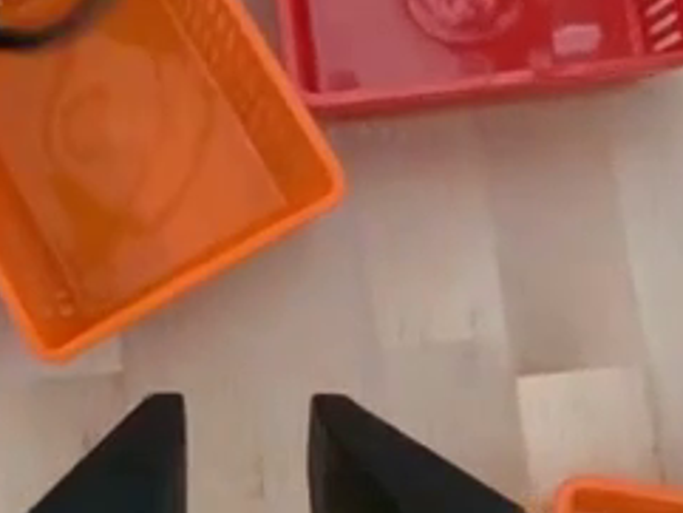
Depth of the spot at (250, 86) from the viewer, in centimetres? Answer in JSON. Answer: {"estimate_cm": 32.1}
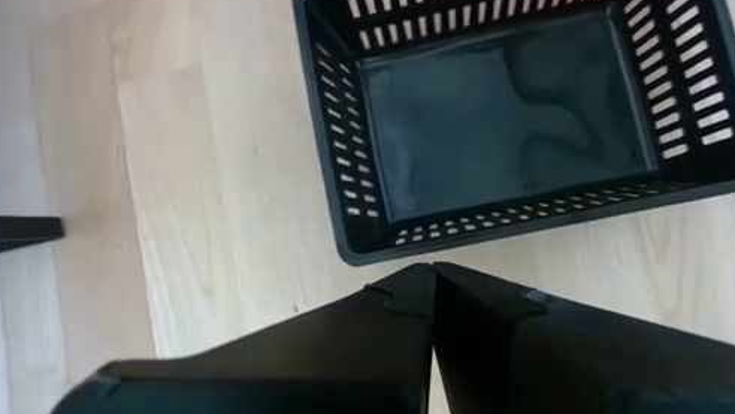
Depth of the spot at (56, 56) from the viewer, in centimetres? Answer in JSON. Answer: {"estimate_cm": 26.8}
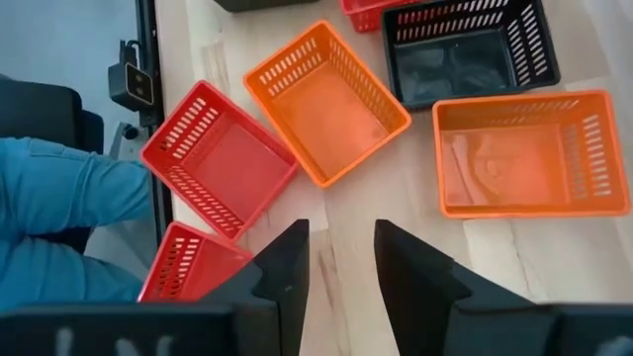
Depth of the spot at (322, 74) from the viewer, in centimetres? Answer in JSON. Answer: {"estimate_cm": 39.7}
